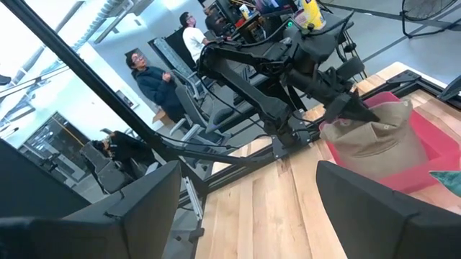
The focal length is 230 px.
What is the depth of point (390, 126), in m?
0.445
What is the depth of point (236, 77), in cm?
68.2
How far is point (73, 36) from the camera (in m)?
4.263
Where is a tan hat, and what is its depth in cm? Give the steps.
Location: (379, 148)
Edge pixels: (367, 123), (386, 175)
Span in the image = √((386 − 367)² + (175 − 123)²) = 55 px
Physical span ≈ 10.7 cm
Distance = focal length × physical span / span in the image = 230 × 10.7 / 55 = 44.7 cm
